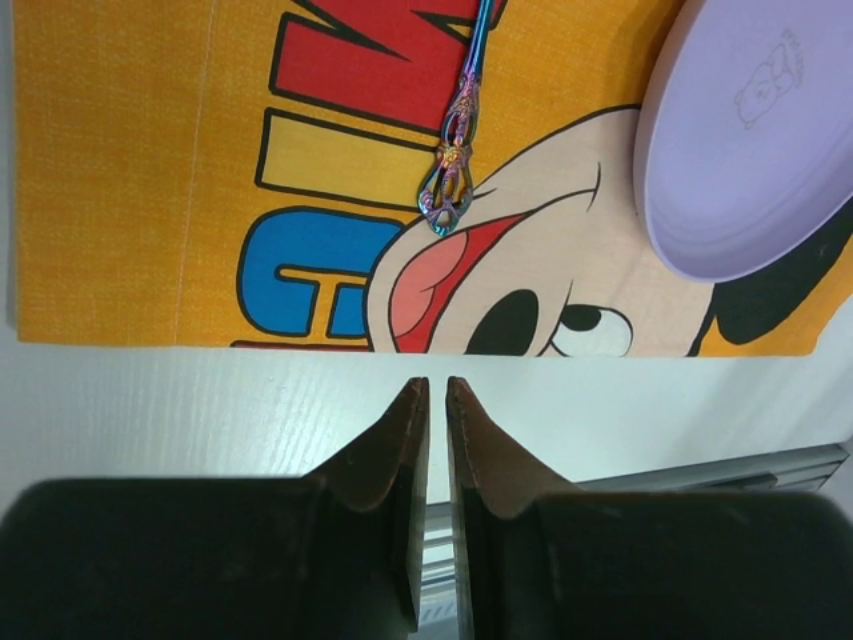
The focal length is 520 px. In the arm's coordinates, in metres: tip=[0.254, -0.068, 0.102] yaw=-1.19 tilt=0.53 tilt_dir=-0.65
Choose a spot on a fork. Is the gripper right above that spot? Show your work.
Fork: at (452, 167)
Spot straight below the gripper: (343, 258)
Error right in the image ≈ 0.049 m
Error up in the image ≈ 0.031 m
Image right, in the arm's axes = (cos(yaw), sin(yaw)) = (cos(-1.19), sin(-1.19)) = (0.372, -0.928)
Image up, in the arm's axes = (-sin(yaw), cos(yaw)) = (0.928, 0.372)
Move = error right × image right + error up × image up = 0.049 × (0.372, -0.928) + 0.031 × (0.928, 0.372) = (0.047, -0.034) m
Target = tip + move = (0.254, -0.068) + (0.047, -0.034) = (0.301, -0.102) m
Distance to move = √(0.047² + (-0.034)²) = 0.058 m
Lined up (within 0.02 m)? 0.058 ≥ 0.02, so no
